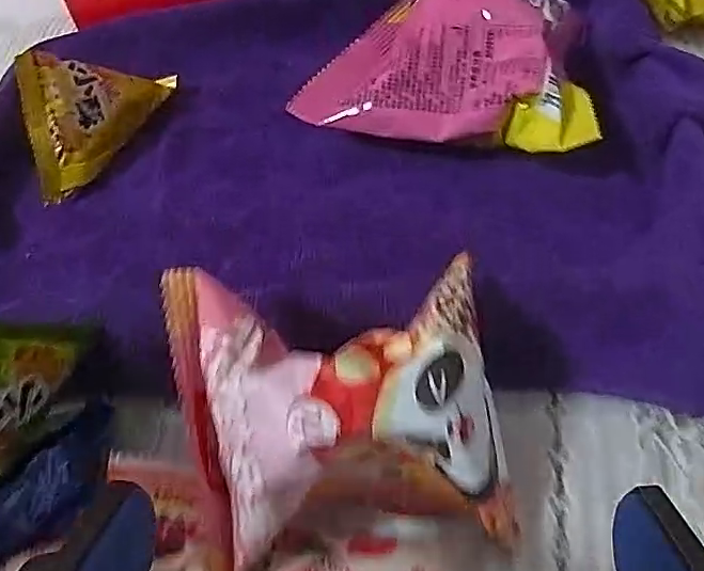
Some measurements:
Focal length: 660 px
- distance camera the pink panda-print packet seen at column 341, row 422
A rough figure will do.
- The distance between the lens and the pink panda-print packet seen at column 341, row 422 is 5in.
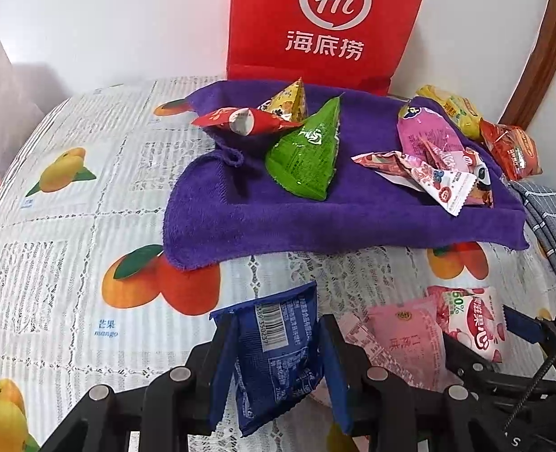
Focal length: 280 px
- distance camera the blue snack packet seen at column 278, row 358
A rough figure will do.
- The distance between the lens and the blue snack packet seen at column 278, row 358 is 4in.
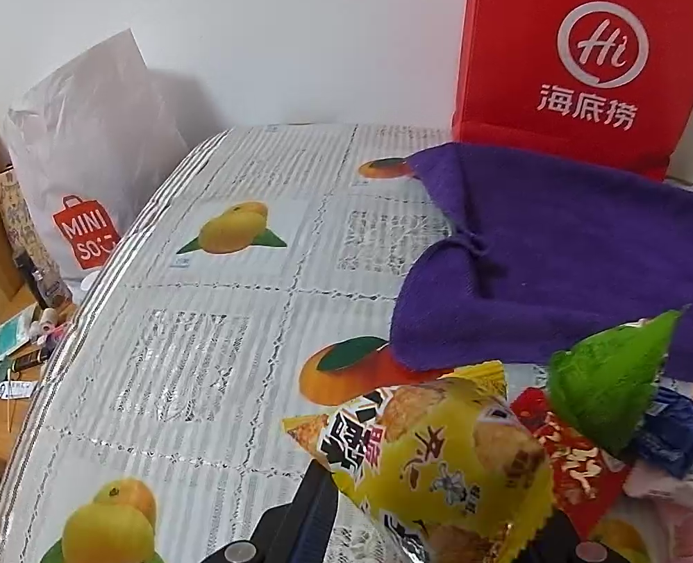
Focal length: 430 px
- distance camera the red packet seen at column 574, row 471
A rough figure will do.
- The distance between the lens and the red packet seen at column 574, row 471 is 6in.
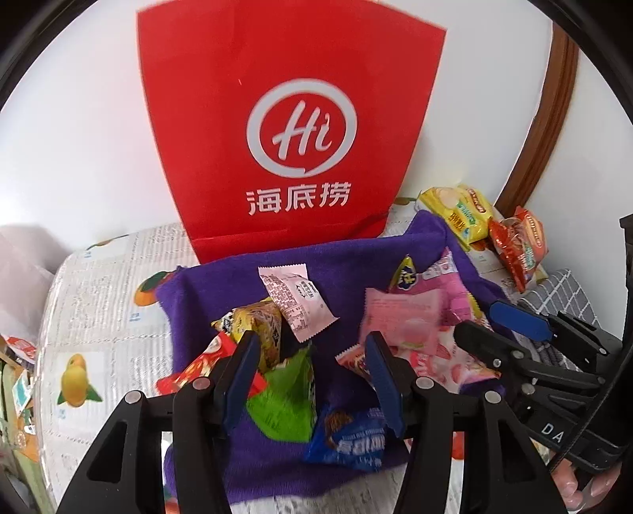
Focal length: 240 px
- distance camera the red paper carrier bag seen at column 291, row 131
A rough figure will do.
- The distance between the lens and the red paper carrier bag seen at column 291, row 131 is 6in.
